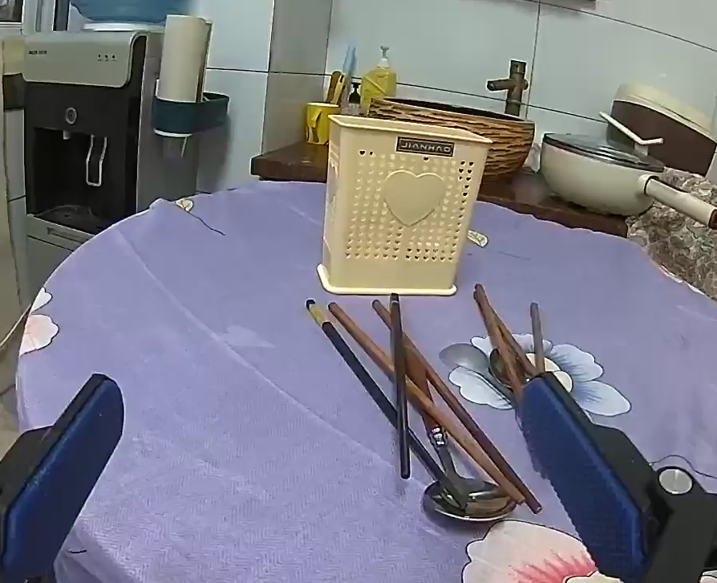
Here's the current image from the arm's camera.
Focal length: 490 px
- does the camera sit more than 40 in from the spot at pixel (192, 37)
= no
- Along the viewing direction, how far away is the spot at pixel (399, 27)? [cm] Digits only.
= 124.0
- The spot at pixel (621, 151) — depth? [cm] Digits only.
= 87.3
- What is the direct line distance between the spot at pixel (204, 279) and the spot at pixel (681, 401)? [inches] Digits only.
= 16.8
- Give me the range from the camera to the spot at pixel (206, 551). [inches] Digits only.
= 7.6
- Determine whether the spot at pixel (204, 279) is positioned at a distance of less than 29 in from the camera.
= yes
